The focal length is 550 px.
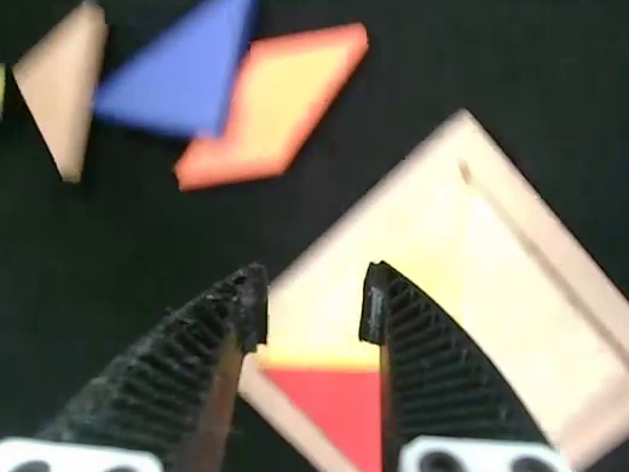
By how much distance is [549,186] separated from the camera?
0.192 meters

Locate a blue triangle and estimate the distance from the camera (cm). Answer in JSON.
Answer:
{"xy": [183, 67], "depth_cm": 17.2}

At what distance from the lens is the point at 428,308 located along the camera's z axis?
0.119 metres

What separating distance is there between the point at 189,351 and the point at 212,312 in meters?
0.012

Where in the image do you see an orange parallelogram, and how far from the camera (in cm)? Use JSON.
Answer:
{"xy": [273, 109], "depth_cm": 17.7}

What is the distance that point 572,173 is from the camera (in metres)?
0.190

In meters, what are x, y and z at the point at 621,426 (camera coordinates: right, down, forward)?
(0.117, 0.073, 0.217)

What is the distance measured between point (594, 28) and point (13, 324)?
0.227 meters

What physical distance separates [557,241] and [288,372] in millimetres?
106

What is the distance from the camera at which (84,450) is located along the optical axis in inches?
3.02

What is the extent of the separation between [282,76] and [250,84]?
0.41 inches

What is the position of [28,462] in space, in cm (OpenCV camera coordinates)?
(-3.8, 3.0, 7.5)

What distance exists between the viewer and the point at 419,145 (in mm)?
187

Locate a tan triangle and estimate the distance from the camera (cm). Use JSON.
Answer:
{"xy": [62, 79], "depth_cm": 17.7}

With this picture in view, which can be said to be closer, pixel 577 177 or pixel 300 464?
pixel 577 177

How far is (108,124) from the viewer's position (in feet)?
0.603

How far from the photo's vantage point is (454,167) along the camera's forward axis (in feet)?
0.616

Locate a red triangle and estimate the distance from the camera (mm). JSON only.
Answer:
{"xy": [338, 407], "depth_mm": 209}

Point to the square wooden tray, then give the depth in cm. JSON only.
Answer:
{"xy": [526, 278], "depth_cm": 20.0}

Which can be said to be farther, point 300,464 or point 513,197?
point 300,464

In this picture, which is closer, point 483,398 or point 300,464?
point 483,398

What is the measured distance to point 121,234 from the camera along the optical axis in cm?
19.4
